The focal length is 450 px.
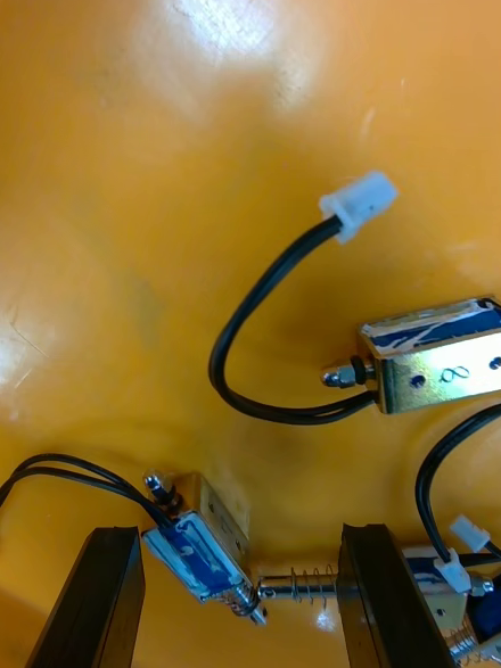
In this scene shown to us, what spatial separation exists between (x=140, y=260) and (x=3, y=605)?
0.372ft

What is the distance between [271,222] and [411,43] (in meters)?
0.038

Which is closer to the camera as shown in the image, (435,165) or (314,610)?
(435,165)

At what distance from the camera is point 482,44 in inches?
2.99

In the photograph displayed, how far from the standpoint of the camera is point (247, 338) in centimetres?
9.8

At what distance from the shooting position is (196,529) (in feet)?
0.344

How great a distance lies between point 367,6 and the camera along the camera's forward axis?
0.241 feet

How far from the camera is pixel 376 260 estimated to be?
0.091m

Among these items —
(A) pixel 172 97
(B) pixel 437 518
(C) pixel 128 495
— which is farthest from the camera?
(B) pixel 437 518

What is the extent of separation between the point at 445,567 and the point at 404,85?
0.109 m

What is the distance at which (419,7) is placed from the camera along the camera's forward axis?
74mm

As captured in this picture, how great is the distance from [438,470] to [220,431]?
57 mm

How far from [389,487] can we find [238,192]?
83 millimetres

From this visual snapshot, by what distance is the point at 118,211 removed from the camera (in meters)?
0.086

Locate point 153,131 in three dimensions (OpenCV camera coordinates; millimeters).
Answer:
(-18, -37, 81)

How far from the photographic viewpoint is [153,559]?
125 millimetres

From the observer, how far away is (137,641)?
0.139 metres

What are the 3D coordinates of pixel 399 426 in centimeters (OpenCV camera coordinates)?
(3.6, 2.2, 10.8)

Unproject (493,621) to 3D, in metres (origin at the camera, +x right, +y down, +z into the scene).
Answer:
(0.066, 0.079, 0.122)

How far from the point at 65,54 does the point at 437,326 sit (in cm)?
8.4

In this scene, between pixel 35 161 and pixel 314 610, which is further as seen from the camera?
pixel 314 610

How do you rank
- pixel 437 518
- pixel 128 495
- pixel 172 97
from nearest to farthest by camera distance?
1. pixel 172 97
2. pixel 128 495
3. pixel 437 518

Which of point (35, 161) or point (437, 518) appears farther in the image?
point (437, 518)
